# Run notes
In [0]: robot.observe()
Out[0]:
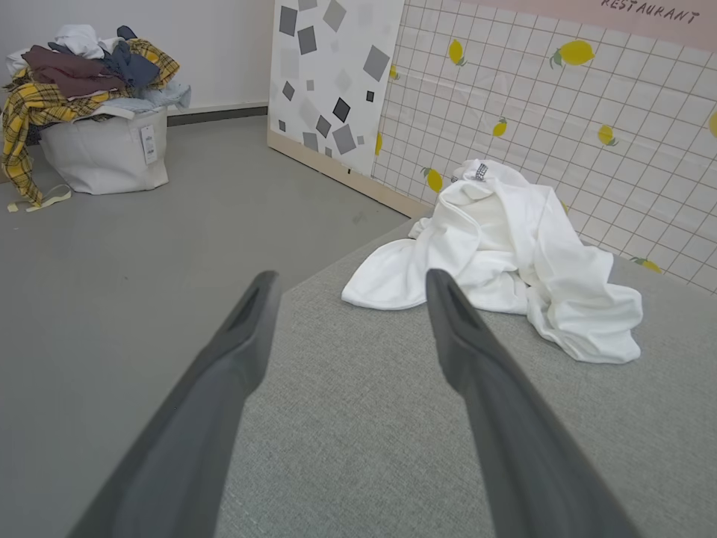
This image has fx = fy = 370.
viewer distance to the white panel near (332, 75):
118.6 centimeters
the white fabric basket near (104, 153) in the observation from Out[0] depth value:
98.6 centimeters
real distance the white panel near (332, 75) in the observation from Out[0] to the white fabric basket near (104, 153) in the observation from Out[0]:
74.8 centimeters
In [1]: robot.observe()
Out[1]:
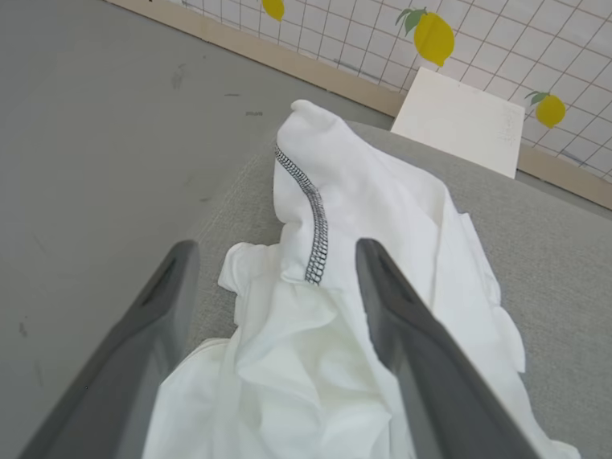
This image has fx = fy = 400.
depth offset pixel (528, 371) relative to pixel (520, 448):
20.4 centimeters
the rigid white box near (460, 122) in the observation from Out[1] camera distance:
73.4 centimeters
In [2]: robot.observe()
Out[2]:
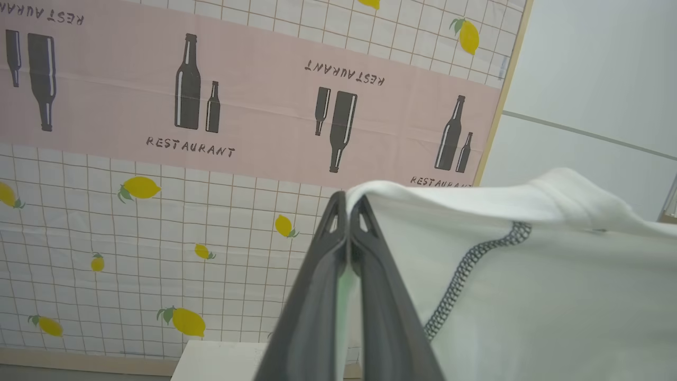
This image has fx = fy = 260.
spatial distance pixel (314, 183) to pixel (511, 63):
55.8 centimeters
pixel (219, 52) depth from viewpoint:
49.2 centimeters
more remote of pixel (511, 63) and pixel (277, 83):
pixel (511, 63)
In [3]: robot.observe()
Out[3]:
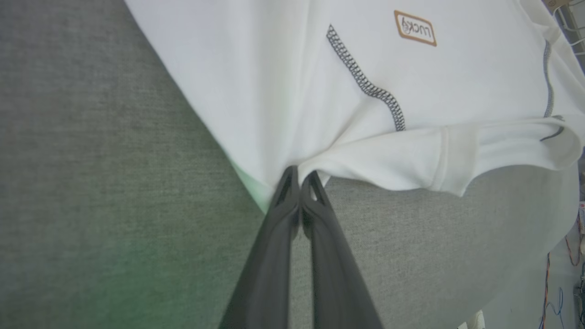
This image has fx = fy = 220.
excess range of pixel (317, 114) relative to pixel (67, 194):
4.7 centimeters
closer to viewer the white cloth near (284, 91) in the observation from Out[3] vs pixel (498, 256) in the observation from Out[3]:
the white cloth near (284, 91) in the observation from Out[3]
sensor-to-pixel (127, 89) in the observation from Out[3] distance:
8.2 centimeters
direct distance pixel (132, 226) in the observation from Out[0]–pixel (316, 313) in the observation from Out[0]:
91.3 centimeters
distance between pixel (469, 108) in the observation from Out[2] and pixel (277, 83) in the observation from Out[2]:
45.4 centimeters
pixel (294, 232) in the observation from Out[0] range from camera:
106.1 centimeters
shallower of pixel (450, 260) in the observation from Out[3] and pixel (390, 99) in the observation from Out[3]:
pixel (390, 99) in the observation from Out[3]
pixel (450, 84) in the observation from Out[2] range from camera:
59.7 centimeters
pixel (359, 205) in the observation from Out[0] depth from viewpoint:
125.0 centimeters
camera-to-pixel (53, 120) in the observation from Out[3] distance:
7.2 centimeters
